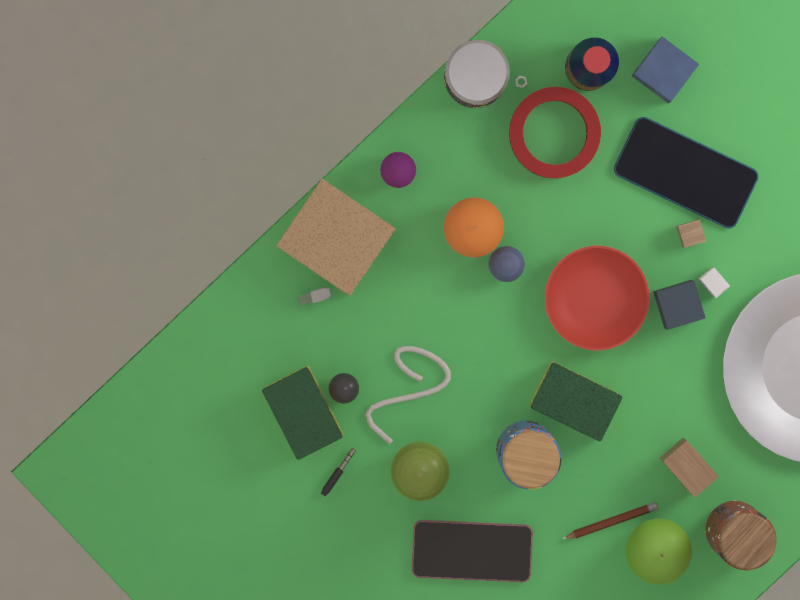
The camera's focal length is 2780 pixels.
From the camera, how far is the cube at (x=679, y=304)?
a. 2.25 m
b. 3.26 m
b.
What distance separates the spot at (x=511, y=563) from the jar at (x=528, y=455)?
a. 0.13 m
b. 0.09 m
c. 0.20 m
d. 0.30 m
c.
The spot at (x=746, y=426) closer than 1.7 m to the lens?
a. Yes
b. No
b.
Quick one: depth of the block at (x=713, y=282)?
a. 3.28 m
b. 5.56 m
a.
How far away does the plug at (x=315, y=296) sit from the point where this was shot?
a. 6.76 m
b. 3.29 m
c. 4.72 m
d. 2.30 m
b.
